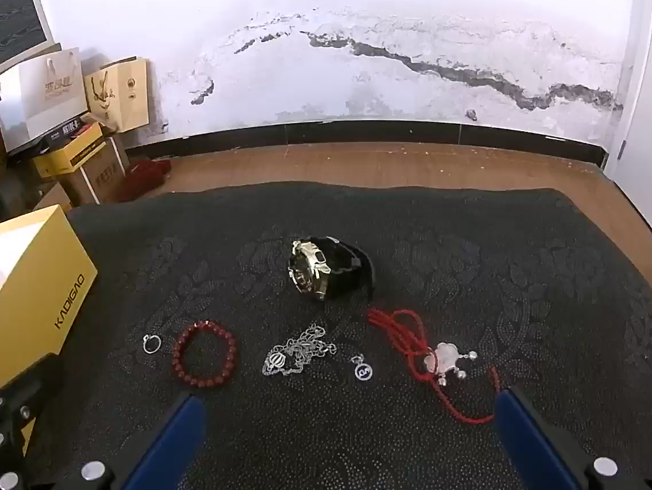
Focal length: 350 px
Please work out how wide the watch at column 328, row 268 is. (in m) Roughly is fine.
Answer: 0.08 m or so.
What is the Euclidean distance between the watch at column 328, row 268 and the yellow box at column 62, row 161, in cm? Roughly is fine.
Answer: ~139 cm
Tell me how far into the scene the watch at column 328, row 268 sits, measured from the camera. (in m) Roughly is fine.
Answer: Close to 0.29 m.
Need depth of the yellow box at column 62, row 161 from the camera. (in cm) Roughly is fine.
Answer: 96 cm from the camera.
